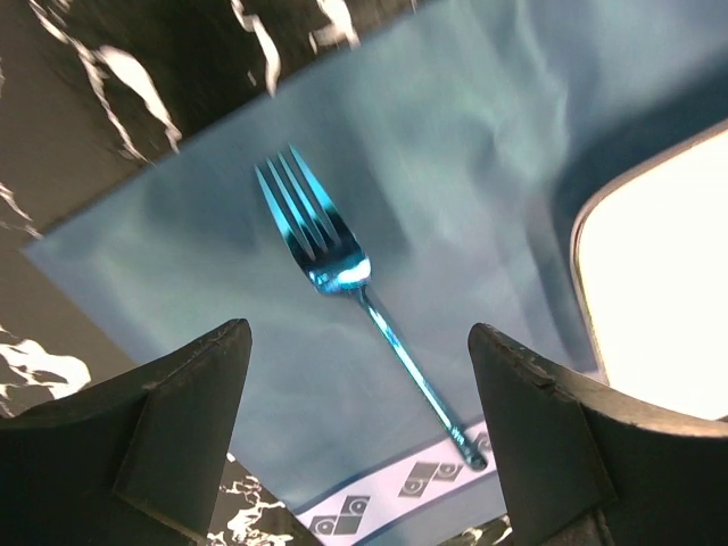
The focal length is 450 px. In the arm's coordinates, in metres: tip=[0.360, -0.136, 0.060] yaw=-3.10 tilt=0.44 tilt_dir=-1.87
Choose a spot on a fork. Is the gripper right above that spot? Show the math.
Fork: at (324, 249)
Spot straight below the gripper: (349, 295)
Offset right in the picture ≈ -0.009 m
Offset up in the picture ≈ 0.019 m
Picture right, in the arm's axes = (cos(yaw), sin(yaw)) = (cos(-3.10), sin(-3.10)) = (-0.999, -0.042)
Picture up, in the arm's axes = (-sin(yaw), cos(yaw)) = (0.042, -0.999)
Move = offset right × picture right + offset up × picture up = -0.009 × (-0.999, -0.042) + 0.019 × (0.042, -0.999) = (0.010, -0.019) m
Target = tip + move = (0.360, -0.136) + (0.010, -0.019) = (0.370, -0.155) m
Distance to move = √(0.010² + (-0.019)²) = 0.021 m
Lined up (within 0.02 m)? 0.021 ≥ 0.02, so no
